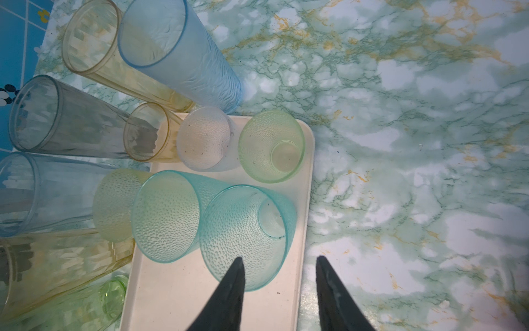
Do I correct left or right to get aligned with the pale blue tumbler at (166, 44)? left
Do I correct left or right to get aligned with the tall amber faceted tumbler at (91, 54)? left
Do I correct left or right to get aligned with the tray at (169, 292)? left
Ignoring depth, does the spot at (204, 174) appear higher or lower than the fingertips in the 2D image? higher
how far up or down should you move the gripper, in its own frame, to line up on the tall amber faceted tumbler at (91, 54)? 3.7 inches up
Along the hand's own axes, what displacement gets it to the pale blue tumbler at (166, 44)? 5.4 inches left; 4.1 inches up; 8.2 inches forward
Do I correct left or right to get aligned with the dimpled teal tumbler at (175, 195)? left
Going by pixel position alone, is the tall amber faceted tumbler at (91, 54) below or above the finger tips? above
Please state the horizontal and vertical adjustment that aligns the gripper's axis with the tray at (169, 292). 6.6 inches left; 8.4 inches down
